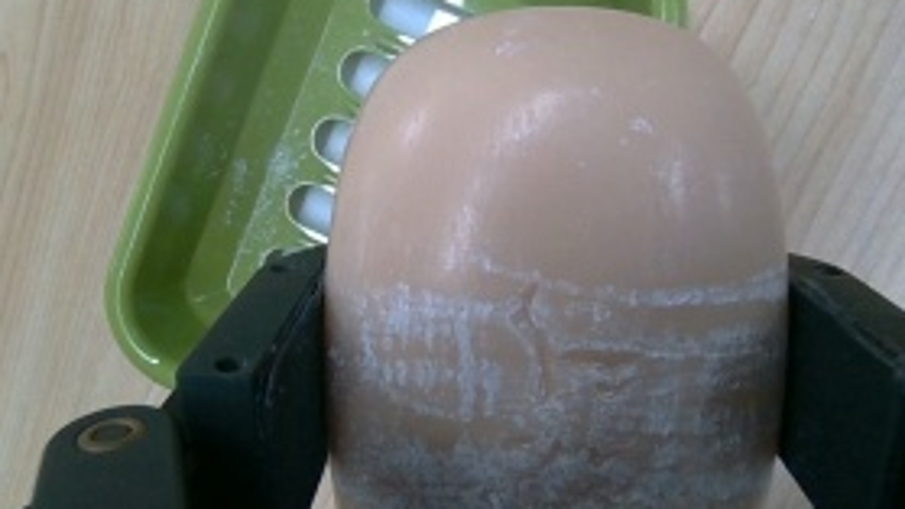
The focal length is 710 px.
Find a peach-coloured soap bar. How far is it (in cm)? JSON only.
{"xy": [556, 286], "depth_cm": 6.6}
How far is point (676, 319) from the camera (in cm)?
6.8
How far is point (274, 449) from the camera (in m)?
0.067
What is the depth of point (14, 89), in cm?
18.4
